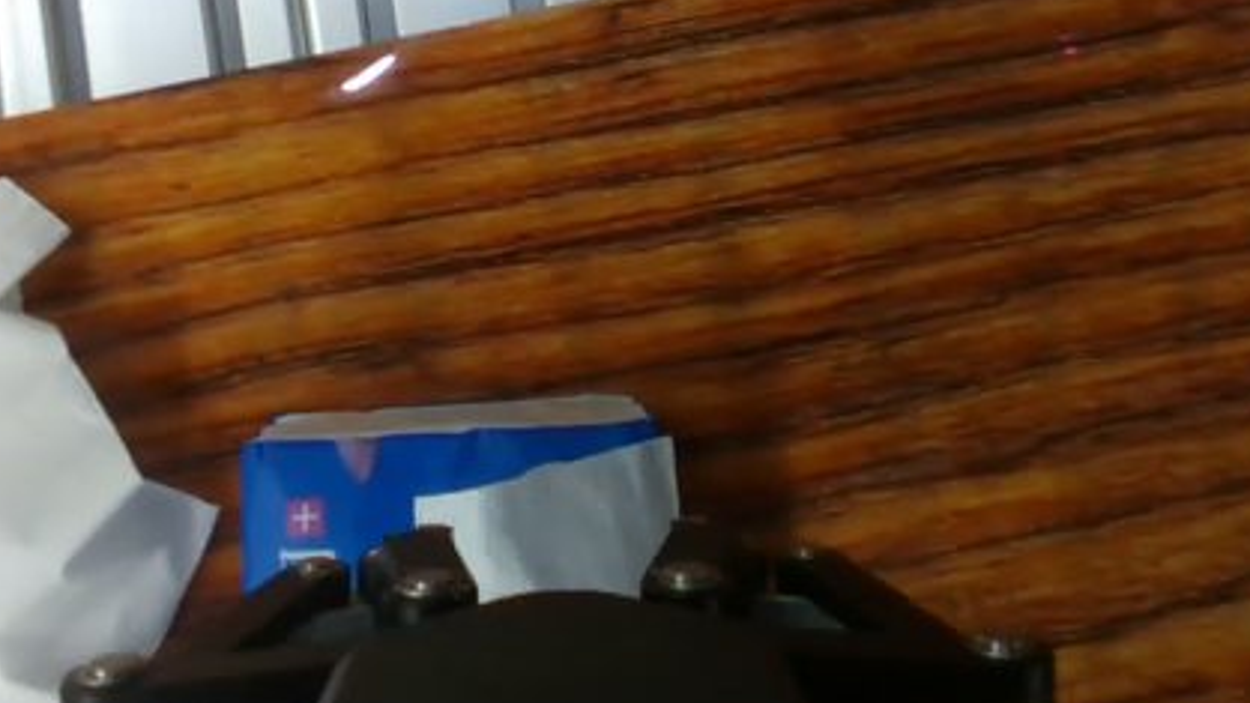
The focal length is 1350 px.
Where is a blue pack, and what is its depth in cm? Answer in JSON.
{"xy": [339, 468], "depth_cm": 29.6}
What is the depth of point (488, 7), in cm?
35.4
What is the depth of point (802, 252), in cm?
35.1
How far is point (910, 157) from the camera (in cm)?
35.4
